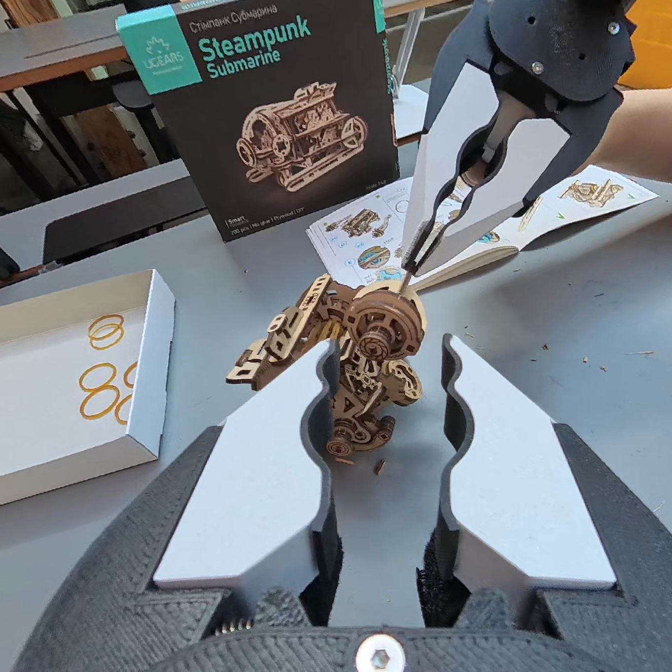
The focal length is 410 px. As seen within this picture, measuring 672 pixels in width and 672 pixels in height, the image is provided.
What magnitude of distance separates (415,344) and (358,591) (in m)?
0.130

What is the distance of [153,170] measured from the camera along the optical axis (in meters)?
0.611

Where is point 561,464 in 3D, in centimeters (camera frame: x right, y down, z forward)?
(4.6, 2.6, 7.4)

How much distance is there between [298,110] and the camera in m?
0.386

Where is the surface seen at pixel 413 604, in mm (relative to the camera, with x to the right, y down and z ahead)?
(39, 131, 180)

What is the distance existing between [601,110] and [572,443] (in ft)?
0.656

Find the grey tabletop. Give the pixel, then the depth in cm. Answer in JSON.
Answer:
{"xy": [591, 417], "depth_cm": 22.1}

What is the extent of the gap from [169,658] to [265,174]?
0.410 meters

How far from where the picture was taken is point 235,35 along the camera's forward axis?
1.126 feet

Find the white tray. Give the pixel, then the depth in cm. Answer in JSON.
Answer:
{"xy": [39, 396], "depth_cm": 34.5}

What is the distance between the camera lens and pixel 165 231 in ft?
1.600

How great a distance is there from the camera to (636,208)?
34.5cm

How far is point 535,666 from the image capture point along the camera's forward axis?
1.66 inches

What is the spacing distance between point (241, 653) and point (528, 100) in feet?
0.849

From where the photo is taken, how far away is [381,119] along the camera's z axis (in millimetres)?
411

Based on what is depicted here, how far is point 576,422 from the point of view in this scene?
0.222m

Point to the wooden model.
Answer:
(359,365)

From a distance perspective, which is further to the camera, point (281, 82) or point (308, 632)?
point (281, 82)
